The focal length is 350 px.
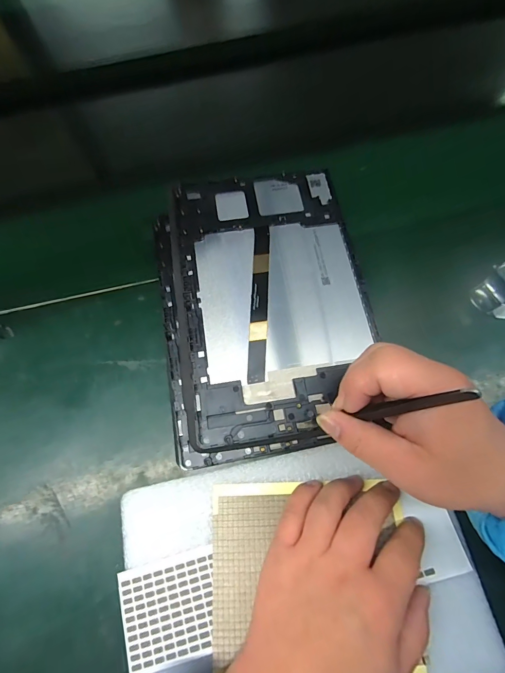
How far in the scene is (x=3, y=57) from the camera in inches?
33.90

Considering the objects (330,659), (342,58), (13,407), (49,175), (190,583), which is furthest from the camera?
(49,175)

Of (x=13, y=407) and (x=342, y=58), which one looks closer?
(x=13, y=407)

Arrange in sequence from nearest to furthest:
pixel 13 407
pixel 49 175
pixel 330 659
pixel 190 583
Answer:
1. pixel 330 659
2. pixel 190 583
3. pixel 13 407
4. pixel 49 175

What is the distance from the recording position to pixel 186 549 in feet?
0.84

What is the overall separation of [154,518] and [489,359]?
1.019ft

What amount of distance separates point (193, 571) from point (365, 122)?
93.3cm

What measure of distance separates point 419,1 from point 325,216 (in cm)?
77.0

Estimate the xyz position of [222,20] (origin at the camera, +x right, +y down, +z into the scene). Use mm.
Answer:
(-71, -734, 800)

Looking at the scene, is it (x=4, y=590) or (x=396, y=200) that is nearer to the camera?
(x=4, y=590)

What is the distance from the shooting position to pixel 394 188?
2.566 ft

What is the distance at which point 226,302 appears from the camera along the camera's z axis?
28.8 cm

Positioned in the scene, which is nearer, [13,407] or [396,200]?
[13,407]

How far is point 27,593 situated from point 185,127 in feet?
3.25

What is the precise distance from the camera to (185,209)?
31.6cm

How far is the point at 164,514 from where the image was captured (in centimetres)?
26.5

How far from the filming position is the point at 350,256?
301 mm

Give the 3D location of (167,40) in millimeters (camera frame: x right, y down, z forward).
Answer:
(-195, -677, 788)

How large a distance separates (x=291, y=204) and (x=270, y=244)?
0.161ft

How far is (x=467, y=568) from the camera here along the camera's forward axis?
24.3 cm

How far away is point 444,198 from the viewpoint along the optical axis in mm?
682

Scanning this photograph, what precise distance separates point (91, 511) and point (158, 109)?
945 mm

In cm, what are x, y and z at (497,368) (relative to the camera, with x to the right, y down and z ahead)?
(21.2, 2.8, 29.9)
